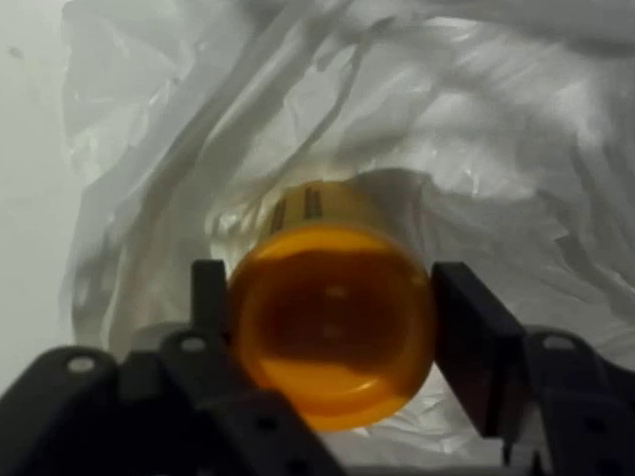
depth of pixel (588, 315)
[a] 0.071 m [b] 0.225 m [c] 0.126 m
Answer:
b
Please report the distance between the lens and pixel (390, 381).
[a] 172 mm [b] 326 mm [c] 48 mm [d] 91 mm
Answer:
a
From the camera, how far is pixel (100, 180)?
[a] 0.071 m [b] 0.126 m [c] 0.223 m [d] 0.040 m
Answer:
c
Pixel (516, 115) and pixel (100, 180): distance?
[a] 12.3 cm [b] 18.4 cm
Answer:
a
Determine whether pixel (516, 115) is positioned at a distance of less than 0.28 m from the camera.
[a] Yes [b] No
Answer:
a
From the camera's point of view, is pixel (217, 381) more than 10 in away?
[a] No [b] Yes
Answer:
a
